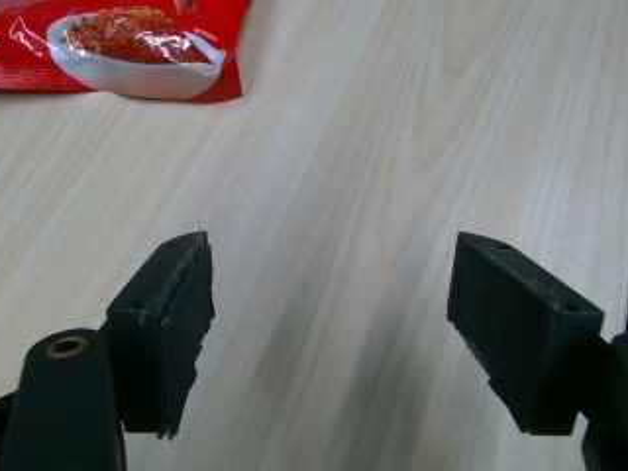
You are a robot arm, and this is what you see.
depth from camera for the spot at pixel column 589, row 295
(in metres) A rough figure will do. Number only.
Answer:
0.13
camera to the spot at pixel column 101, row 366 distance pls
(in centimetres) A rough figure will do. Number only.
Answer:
6
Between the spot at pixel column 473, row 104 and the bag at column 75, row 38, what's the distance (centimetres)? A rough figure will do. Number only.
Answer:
16
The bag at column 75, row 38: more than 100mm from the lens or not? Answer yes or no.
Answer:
yes
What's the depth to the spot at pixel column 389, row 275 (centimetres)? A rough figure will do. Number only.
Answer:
14
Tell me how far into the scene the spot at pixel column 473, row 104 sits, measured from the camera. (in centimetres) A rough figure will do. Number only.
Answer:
16
